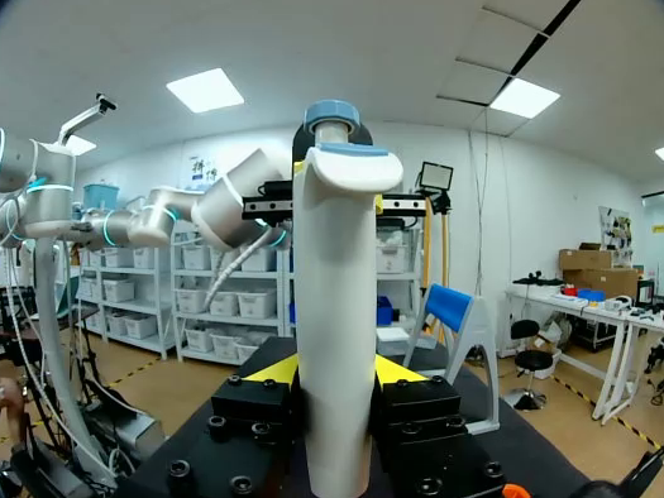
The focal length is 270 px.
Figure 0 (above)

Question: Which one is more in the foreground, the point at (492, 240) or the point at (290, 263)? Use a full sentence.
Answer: Looking at the point at (492, 240) and the point at (290, 263), what sits nearer the lens is the point at (290, 263).

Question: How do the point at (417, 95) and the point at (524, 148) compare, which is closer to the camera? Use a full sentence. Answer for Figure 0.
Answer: Checking the point at (417, 95) against the point at (524, 148), the one with less depth is the point at (417, 95).

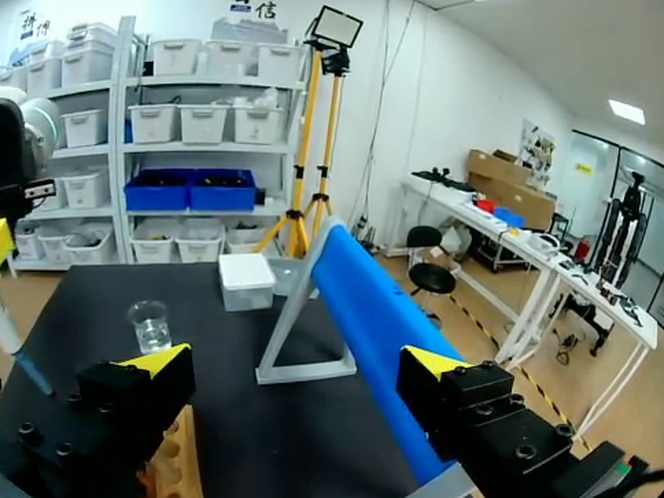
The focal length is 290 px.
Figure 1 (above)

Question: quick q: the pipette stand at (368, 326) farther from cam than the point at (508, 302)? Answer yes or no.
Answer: No

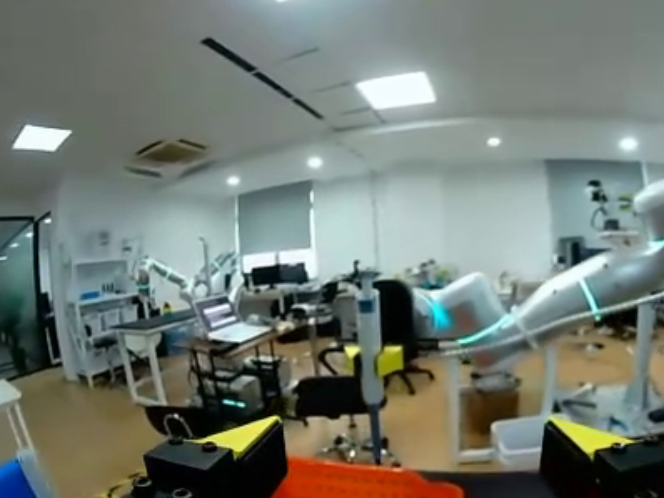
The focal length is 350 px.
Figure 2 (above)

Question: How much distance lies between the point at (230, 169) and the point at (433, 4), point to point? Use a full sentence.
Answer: The direct distance between the point at (230, 169) and the point at (433, 4) works out to 353 centimeters.

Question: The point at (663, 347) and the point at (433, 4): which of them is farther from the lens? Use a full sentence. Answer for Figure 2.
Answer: Between the point at (663, 347) and the point at (433, 4), the object deeper in the scene is the point at (663, 347).

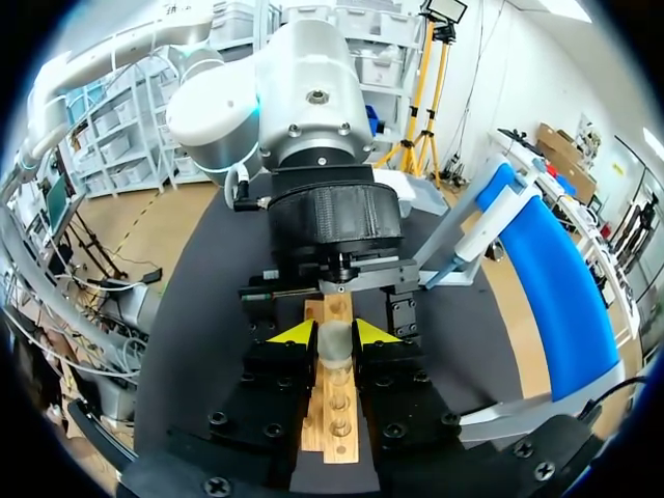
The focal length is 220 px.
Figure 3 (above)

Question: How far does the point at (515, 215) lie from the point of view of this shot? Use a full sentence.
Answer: Measured from the camera, the point at (515, 215) is 18 centimeters away.

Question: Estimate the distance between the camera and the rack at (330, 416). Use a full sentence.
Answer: In camera coordinates, the rack at (330, 416) has a depth of 17 centimeters.

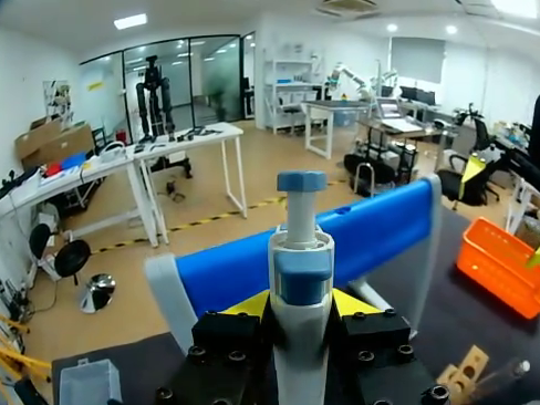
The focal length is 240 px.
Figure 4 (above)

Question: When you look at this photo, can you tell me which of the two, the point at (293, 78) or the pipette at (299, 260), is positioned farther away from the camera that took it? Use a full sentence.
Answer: Between the point at (293, 78) and the pipette at (299, 260), the greater distance from the camera belongs to the point at (293, 78).

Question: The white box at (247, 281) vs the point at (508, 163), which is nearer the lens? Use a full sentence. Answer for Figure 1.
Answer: From the camera's viewpoint, the closer of the white box at (247, 281) and the point at (508, 163) is the white box at (247, 281).

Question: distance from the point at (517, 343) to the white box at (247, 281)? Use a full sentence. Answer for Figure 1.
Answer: The straight-line distance between the point at (517, 343) and the white box at (247, 281) is 183 centimeters.

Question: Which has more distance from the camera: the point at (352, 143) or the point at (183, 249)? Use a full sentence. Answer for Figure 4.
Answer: From the camera's viewpoint, the farther of the point at (183, 249) and the point at (352, 143) is the point at (352, 143).

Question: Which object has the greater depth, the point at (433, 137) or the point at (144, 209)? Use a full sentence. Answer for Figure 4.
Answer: Of the point at (433, 137) and the point at (144, 209), the one farther from the camera is the point at (433, 137).

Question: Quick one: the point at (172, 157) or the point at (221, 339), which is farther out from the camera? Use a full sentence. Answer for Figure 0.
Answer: Between the point at (221, 339) and the point at (172, 157), the more distant from the lens is the point at (172, 157).

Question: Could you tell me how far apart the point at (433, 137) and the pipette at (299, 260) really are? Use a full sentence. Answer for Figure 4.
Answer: The pipette at (299, 260) lies at a distance from the point at (433, 137) of about 530 centimeters.

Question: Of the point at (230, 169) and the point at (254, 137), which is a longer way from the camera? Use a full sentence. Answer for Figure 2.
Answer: Of the two, the point at (230, 169) and the point at (254, 137), the farther is the point at (230, 169).

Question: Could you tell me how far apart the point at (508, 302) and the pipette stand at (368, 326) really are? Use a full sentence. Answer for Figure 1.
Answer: The actual distance between the point at (508, 302) and the pipette stand at (368, 326) is close to 269 centimeters.

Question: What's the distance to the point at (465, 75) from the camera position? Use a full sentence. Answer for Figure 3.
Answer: Along the camera's viewing axis, the point at (465, 75) is 147 centimeters out.

